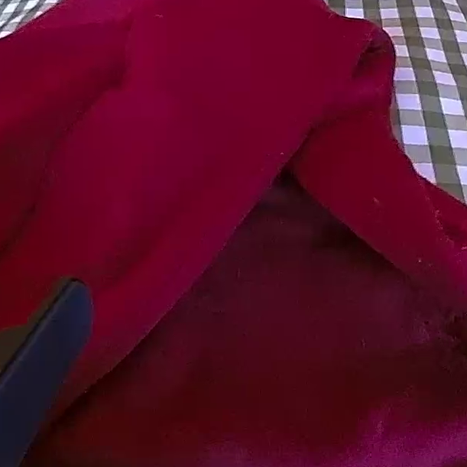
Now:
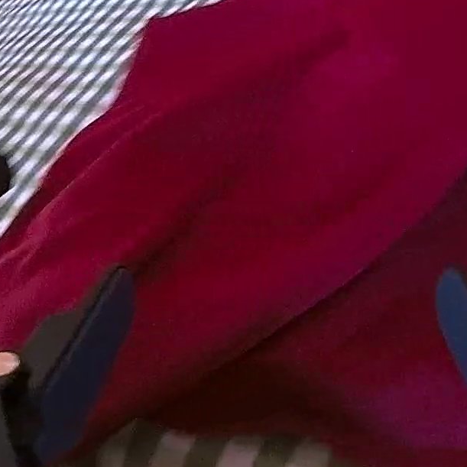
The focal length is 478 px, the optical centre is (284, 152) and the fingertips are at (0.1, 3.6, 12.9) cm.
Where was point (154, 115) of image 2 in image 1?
out of view
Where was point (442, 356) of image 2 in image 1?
[250, 422]
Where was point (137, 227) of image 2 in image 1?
out of view
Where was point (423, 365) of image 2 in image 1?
[230, 434]
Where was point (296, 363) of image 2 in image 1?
[101, 440]
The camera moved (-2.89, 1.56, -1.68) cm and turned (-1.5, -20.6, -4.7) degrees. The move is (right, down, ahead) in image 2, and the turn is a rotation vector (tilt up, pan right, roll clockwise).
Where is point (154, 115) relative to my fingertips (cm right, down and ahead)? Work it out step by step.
In image 1: out of view, so can't triangulate
Estimated depth ≈ 24.7 cm
Right of the camera ≈ -6.9 cm
Down from the camera ≈ -1.9 cm
From the fingertips = (right, down, depth) - fingertips = (-6.9, -1.9, 24.7) - (0.1, 3.6, 12.9) = (-7.0, -5.5, 11.8) cm
Is that point where the fingertips would close? no
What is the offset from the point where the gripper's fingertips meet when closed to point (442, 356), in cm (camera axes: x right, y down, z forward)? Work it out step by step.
In image 1: (250, 422)
Lens distortion: too large to triangulate
Estimated depth ≈ 16.4 cm
Right of the camera ≈ 6.1 cm
Down from the camera ≈ 7.8 cm
From the fingertips = (right, down, depth) - fingertips = (6.1, 7.8, 16.4) - (0.1, 3.6, 12.9) = (6.0, 4.2, 3.5) cm
Is that point where the fingertips would close? no
